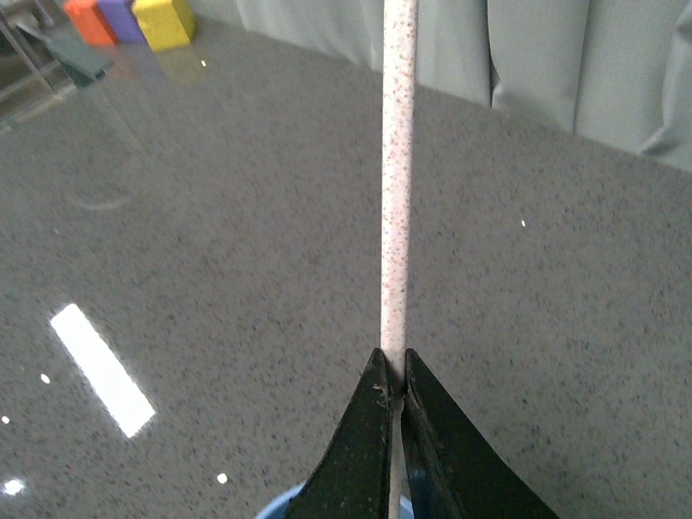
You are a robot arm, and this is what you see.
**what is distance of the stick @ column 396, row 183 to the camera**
About 79 mm.

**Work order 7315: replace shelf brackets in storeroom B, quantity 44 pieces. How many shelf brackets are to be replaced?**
The work order calls for 44 shelf brackets to be replaced.

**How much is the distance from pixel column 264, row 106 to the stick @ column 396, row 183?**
About 460 mm.

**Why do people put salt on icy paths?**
To melt the ice

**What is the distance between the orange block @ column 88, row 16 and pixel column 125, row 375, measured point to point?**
About 627 mm.

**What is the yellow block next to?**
The yellow block is next to a purple block.

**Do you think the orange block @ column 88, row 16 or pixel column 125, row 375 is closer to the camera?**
Pixel column 125, row 375.

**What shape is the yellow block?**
Cube

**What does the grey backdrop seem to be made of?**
It seems to be made of fabric, like a curtain.

